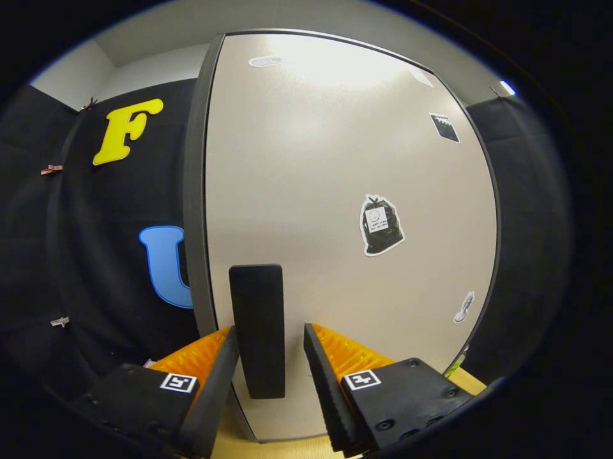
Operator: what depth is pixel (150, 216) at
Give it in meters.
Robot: 0.488 meters
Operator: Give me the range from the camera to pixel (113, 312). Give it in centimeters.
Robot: 41.1 centimeters
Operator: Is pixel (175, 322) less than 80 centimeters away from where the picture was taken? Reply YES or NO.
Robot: YES
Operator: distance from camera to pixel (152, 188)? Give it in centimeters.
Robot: 48.9 centimeters
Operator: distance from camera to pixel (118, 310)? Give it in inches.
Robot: 16.5 inches
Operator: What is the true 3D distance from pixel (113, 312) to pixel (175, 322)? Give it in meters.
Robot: 0.239 meters
